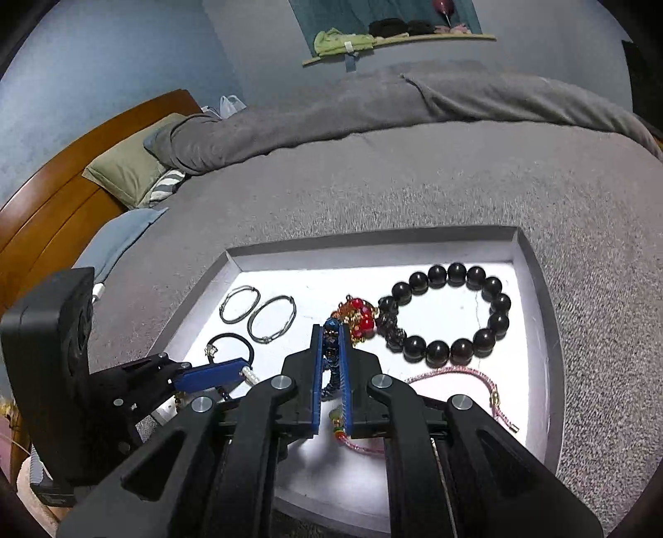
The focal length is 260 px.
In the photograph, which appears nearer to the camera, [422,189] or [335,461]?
[335,461]

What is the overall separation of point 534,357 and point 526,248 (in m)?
0.072

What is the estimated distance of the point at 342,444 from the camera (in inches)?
4.77

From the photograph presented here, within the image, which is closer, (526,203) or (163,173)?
(526,203)

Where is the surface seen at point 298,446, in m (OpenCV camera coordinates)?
(-0.018, 0.106, 0.127)

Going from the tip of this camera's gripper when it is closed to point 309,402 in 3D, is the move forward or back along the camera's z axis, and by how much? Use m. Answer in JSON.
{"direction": "back", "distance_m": 0.057}

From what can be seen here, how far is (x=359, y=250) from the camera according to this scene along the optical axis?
212 millimetres

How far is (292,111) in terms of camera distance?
65.8 cm

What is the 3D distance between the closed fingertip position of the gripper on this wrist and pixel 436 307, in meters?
0.082

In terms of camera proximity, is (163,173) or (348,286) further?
(163,173)

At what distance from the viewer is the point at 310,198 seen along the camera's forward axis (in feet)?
1.211

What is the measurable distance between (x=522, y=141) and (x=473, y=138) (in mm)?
96

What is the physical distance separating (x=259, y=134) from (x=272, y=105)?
34.6 cm

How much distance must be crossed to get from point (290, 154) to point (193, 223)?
29.0 centimetres

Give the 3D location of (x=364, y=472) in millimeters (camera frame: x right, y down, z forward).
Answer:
(19, 108, 104)

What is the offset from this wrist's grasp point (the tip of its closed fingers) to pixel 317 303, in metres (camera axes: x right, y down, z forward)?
(-0.010, -0.009, 0.081)

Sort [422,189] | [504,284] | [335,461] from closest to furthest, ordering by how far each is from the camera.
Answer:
[335,461]
[504,284]
[422,189]

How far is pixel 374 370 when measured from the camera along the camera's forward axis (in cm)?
8.8

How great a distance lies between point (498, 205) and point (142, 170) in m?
1.234

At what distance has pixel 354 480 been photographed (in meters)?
0.102

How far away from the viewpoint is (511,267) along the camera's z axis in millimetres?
158

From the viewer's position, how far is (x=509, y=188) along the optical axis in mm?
230

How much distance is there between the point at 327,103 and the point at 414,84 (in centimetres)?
24.5

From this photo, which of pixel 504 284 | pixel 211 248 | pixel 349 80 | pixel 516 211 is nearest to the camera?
pixel 504 284

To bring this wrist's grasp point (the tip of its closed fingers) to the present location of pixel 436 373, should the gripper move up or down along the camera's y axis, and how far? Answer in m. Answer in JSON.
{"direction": "down", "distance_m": 0.023}

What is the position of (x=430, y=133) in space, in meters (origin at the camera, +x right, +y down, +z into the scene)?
(0.203, -0.275, 0.427)

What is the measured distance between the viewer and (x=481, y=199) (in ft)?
0.766
